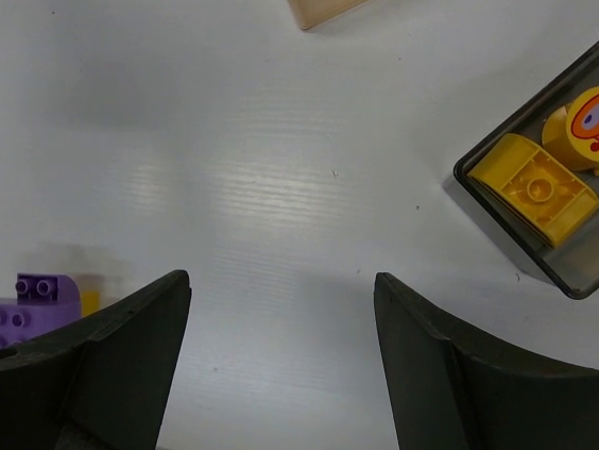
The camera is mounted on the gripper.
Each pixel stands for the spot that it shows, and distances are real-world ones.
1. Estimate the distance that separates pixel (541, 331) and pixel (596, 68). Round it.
~15cm
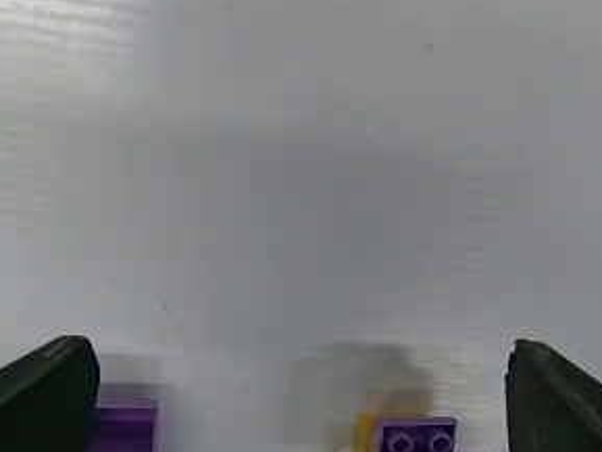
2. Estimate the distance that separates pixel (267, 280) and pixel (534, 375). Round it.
~22cm
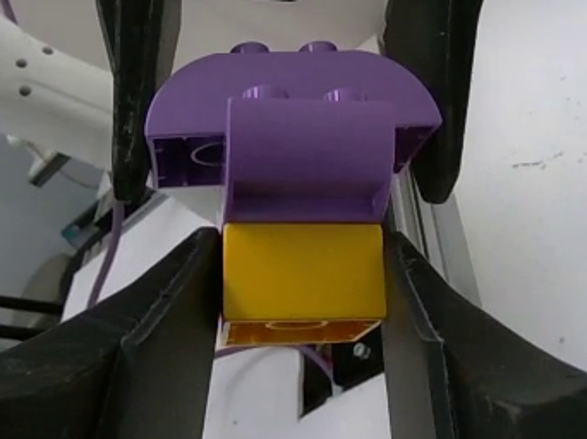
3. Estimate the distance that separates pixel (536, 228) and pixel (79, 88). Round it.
~31cm
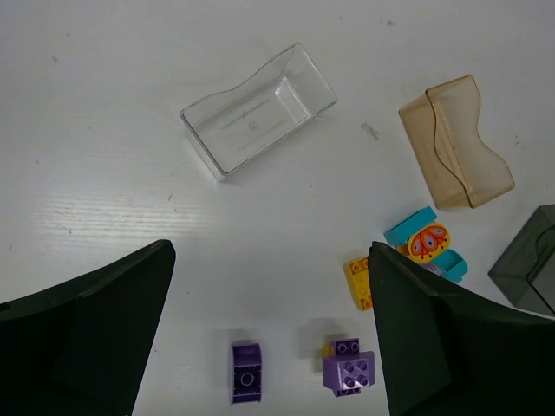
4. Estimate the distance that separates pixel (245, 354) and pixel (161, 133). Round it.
~27cm
